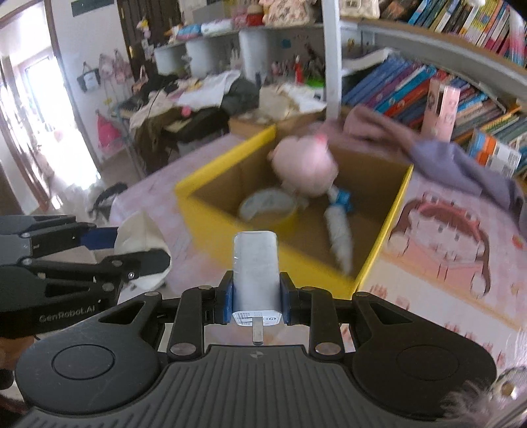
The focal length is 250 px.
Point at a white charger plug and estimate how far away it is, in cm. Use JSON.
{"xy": [255, 263], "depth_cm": 12.4}
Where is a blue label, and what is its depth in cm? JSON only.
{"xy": [344, 200], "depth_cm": 34.9}
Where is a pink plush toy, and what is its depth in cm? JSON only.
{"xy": [305, 165], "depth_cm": 31.0}
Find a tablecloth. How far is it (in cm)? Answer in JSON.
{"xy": [441, 230], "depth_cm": 33.5}
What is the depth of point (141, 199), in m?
0.485
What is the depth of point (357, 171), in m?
0.339
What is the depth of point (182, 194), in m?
0.282
